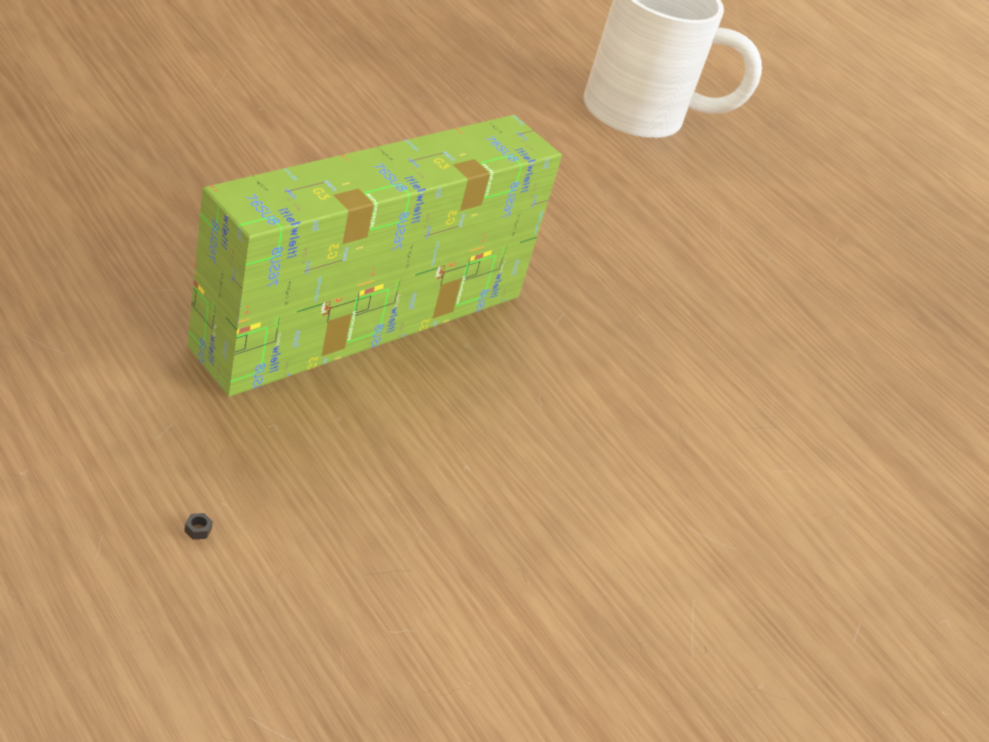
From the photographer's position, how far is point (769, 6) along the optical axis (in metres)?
1.051

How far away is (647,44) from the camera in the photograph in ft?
2.652

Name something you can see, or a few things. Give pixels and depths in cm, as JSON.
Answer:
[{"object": "mug", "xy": [662, 65], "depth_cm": 81.5}]

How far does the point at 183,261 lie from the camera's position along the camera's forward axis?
65.3 cm

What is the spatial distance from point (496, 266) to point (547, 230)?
0.094m

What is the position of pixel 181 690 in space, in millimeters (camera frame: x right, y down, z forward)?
(-114, 116, 475)

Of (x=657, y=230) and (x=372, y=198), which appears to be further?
(x=657, y=230)

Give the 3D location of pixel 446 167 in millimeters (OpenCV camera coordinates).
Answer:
(-22, -93, 601)

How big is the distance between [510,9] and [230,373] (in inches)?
18.27

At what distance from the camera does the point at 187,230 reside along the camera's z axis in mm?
672

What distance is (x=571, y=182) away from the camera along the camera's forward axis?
789mm

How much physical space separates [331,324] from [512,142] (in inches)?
4.91

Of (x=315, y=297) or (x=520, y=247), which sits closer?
(x=315, y=297)

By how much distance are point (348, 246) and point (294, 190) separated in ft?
0.112

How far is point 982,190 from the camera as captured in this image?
2.955 feet

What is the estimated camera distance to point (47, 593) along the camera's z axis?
493 mm

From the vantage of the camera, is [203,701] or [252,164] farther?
[252,164]

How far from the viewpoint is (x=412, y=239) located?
23.67 inches
